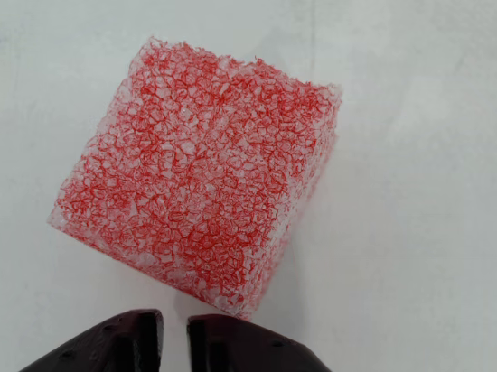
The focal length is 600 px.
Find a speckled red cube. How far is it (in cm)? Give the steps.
Position in the image: (192, 182)
Edge pixels: (146, 273), (246, 63)
Apparent span = √((246 - 146)² + (273 - 63)²) = 233 px
True span ≈ 5.0 cm
Depth = focal length · true span / apparent span = 600 · 5.0 / 233 = 12.9 cm
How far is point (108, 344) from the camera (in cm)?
9.7
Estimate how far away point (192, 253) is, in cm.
12.3
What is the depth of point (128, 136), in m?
0.127
